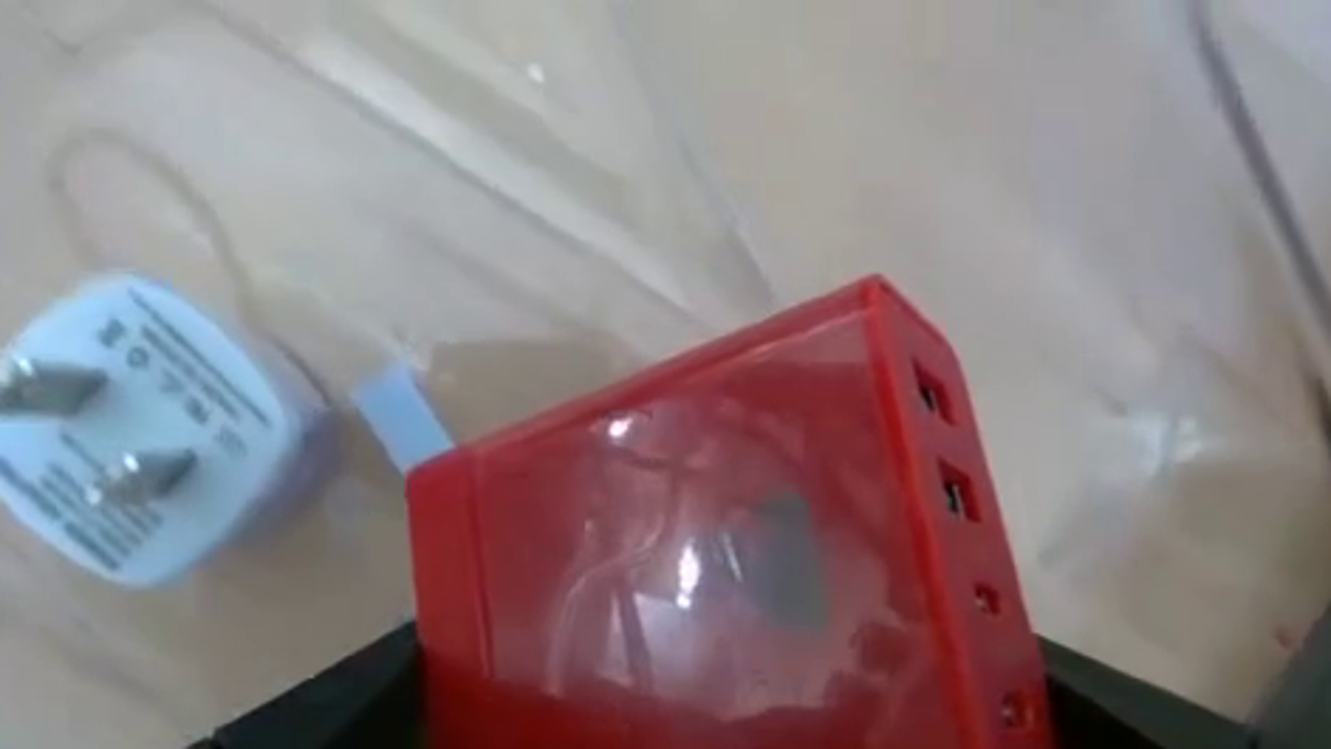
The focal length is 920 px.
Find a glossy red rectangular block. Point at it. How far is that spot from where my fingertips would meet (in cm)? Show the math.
Where the fingertips would meet: at (716, 660), depth: about 10.9 cm
Glossy red rectangular block: at (716, 580), depth: about 8.0 cm
Ahead = object depth - fingertip depth = 8.0 - 10.9 = -2.9 cm
Right of the fingertips: about -0.3 cm
Down from the fingertips: about -1.2 cm
Distance = sqrt(ahead^2 + right^2 + down^2) = sqrt((-2.9)^2 + (-0.3)^2 + (-1.2)^2) = 3.2 cm
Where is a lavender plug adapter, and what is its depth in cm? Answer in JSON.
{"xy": [137, 431], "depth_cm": 10.0}
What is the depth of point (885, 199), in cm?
14.9
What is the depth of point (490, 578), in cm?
9.1
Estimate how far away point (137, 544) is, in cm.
10.1
